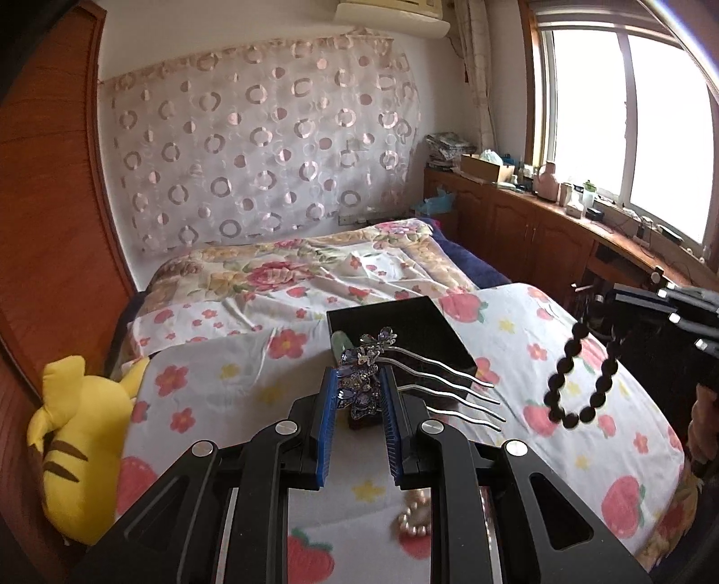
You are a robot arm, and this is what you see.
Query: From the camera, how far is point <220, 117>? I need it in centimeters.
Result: Estimated at 135.1 cm.
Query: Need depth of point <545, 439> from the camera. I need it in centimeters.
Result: It's about 21.9 cm away.
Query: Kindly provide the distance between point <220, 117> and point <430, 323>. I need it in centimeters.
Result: About 192.6 cm apart.
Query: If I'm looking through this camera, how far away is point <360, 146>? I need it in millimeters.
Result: Looks like 1800 mm.
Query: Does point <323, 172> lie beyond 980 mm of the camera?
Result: yes
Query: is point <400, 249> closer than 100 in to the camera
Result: yes
